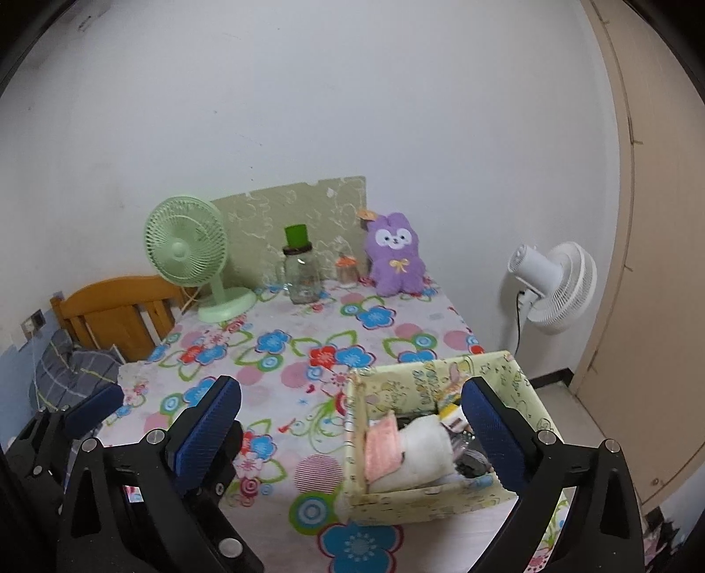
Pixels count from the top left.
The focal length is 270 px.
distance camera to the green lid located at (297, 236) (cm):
59.8
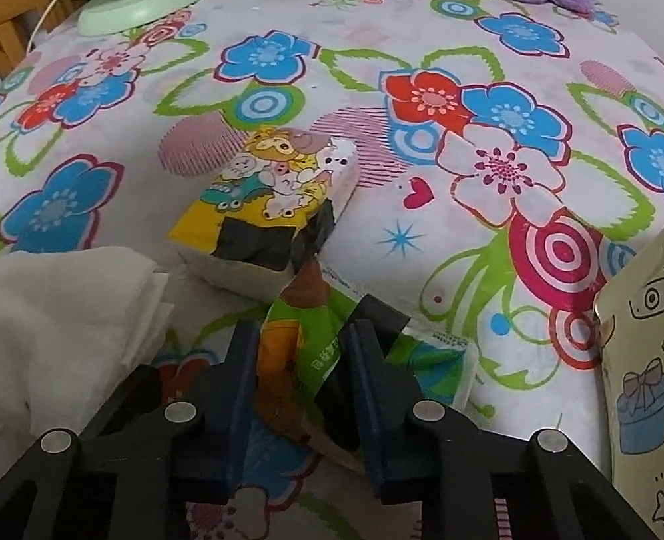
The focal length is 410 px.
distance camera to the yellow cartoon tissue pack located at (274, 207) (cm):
15.2
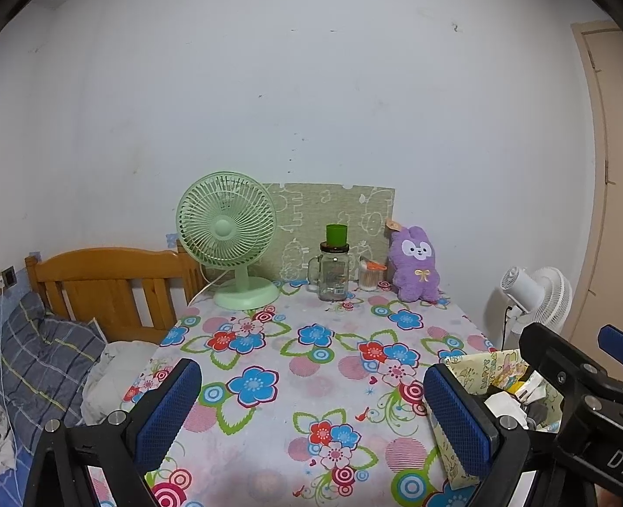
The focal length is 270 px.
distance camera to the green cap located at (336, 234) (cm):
63.8
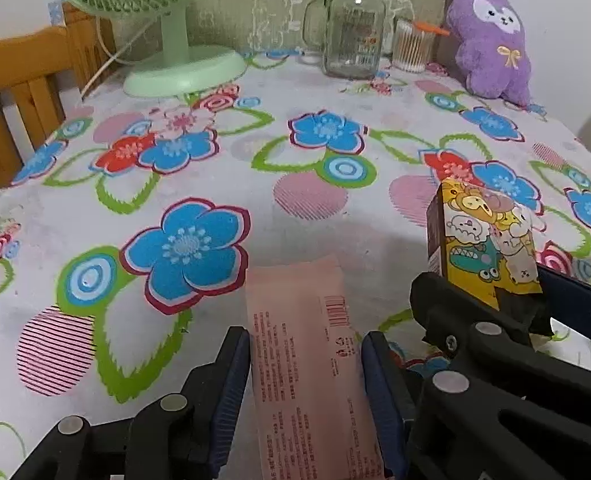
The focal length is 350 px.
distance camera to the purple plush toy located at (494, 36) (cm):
38.9
